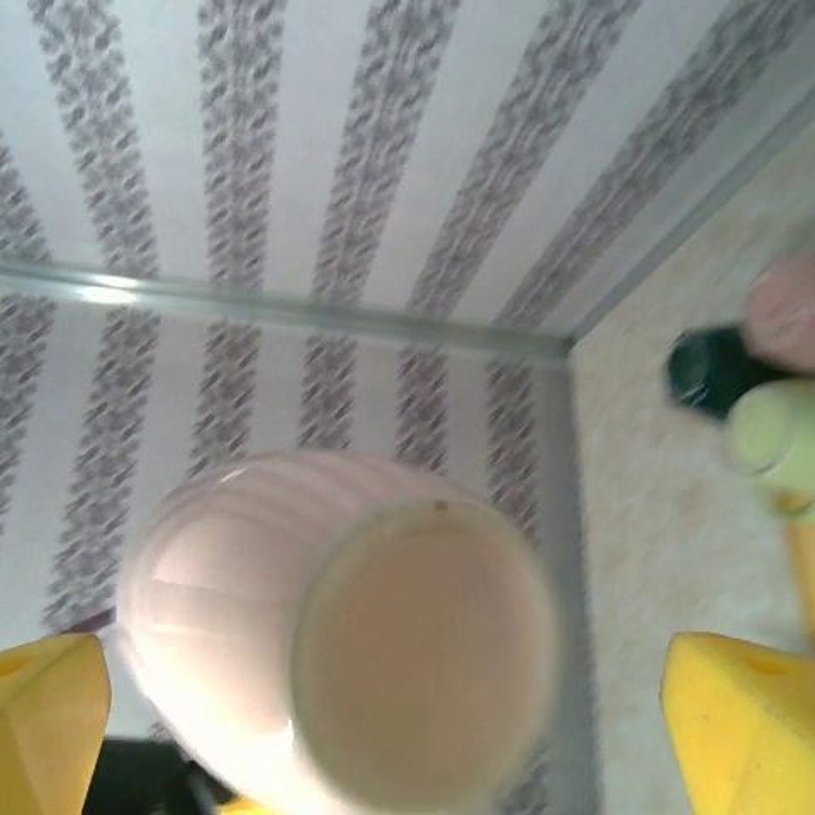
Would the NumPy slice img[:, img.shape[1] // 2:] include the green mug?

yes

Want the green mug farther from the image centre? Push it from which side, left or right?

left

